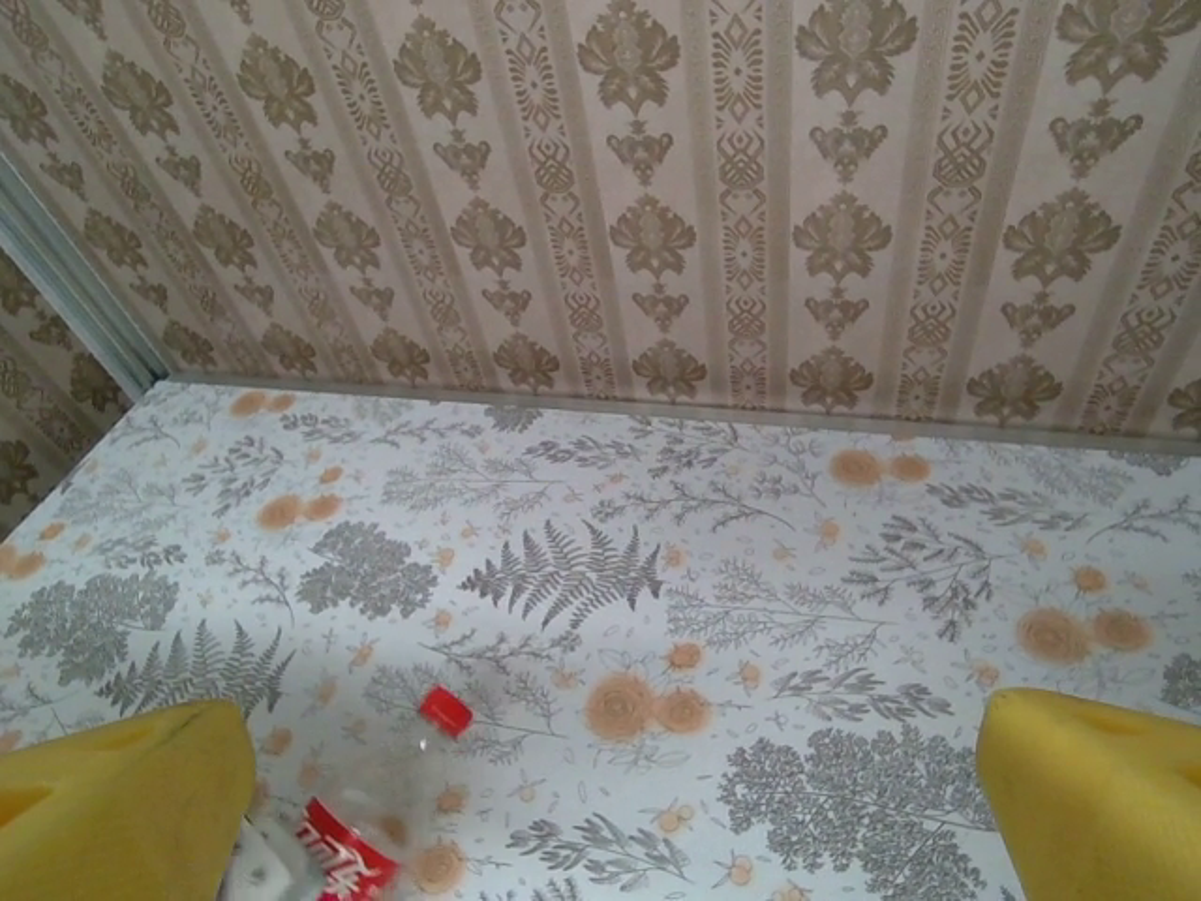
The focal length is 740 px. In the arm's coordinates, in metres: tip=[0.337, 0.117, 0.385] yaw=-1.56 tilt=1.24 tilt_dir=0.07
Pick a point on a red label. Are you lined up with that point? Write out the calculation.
Red label: at (348, 849)
Where the gripper would land, going straight down: below the image
Gap right in the image: about -0.193 m
Gap up in the image: about 0.087 m
Image right, in the arm's axes = (cos(yaw), sin(yaw)) = (cos(-1.56), sin(-1.56)) = (0.011, -1.000)
Image up, in the arm's axes = (-sin(yaw), cos(yaw)) = (1.000, 0.011)
Move = gap right * image right + gap up * image up = -0.193 * (0.011, -1.000) + 0.087 * (1.000, 0.011) = (0.085, 0.194) m
New position = tip + move = (0.337, 0.117) + (0.085, 0.194) = (0.422, 0.311) m
Distance to move = sqrt(0.085^2 + 0.194^2) = 0.212 m
Lined up (within 0.02 m)? 0.212 >= 0.02, so no
